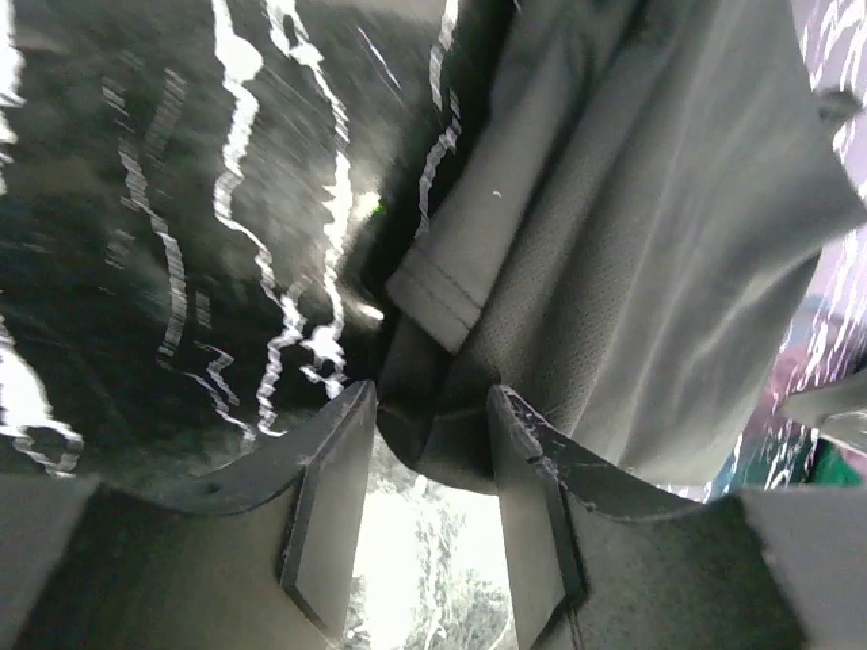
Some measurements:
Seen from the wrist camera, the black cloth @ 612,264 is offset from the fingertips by 5.3 centimeters to the right.
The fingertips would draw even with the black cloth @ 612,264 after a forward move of 3.2 centimeters.
